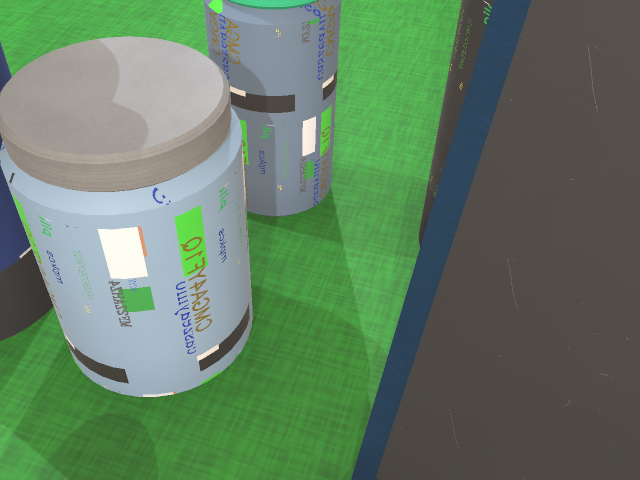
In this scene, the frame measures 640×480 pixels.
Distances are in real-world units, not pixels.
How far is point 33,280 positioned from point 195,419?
3.95 inches

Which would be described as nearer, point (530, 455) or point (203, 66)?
point (530, 455)

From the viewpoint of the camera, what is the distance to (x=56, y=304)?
0.875ft

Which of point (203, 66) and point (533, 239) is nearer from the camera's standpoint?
point (533, 239)

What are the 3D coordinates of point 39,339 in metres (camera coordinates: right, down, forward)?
(-0.131, 0.047, 0.316)

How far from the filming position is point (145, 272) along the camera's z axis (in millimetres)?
236

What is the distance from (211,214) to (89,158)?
4.8 cm

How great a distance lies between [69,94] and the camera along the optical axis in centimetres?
22.9

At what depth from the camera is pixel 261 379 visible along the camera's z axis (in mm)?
304

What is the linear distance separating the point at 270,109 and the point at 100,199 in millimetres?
129

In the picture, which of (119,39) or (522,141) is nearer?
(522,141)

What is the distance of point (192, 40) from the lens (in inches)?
20.63

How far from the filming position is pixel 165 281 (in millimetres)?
243

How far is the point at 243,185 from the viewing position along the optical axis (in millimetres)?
260

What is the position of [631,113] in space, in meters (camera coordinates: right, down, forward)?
(0.073, -0.030, 0.159)

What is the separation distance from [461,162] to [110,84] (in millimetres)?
126

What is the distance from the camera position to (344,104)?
1.531ft

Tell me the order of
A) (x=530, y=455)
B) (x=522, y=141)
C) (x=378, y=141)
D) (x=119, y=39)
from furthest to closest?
(x=378, y=141) > (x=119, y=39) > (x=530, y=455) > (x=522, y=141)

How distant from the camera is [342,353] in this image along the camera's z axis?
1.036ft

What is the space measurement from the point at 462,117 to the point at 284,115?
0.160m

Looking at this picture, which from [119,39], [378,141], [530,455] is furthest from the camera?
[378,141]

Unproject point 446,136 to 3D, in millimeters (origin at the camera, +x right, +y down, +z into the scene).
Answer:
(58, -48, 310)
